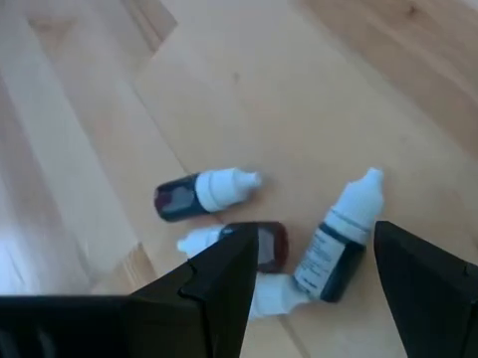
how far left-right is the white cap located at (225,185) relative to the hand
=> 0.036 meters to the left
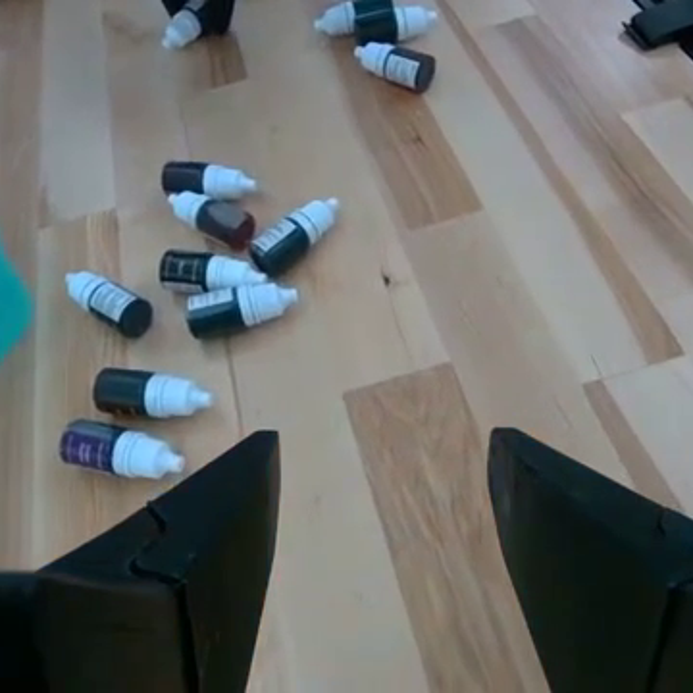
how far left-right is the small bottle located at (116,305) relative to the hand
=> 0.105 meters to the left
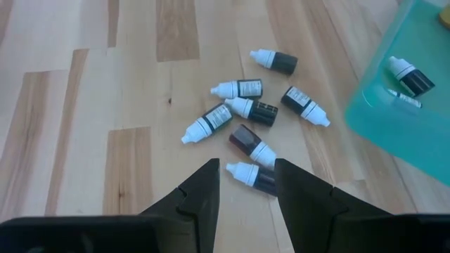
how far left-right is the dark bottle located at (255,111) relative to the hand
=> 0.016 meters to the right
